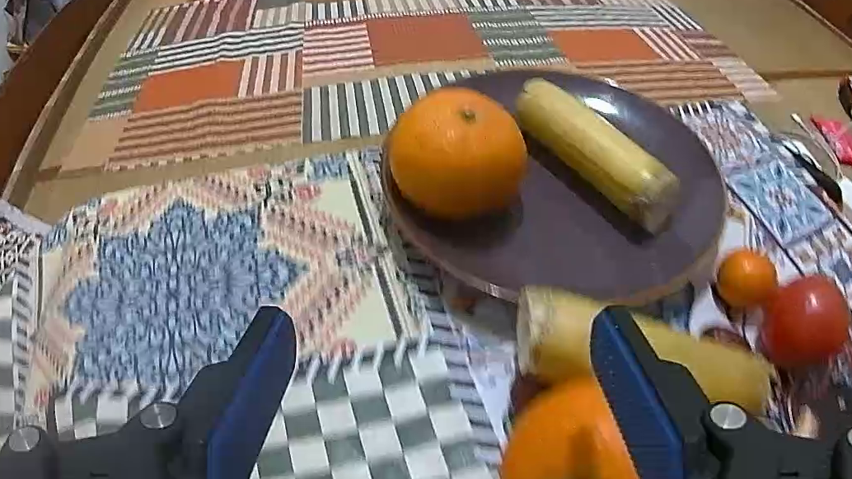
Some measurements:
Operator: Which is narrower in reality: the large orange at x=455, y=152 or the red tomato at x=807, y=319?
Robot: the red tomato
Operator: Which side is the red tomato at x=807, y=319 on compared to the dark purple plate at x=560, y=237 in the image, right or left?
Robot: right
Operator: Keeping the red tomato at x=807, y=319 where it is, which way must the large orange at x=455, y=152 be moved to reach it, right or left?
Robot: right
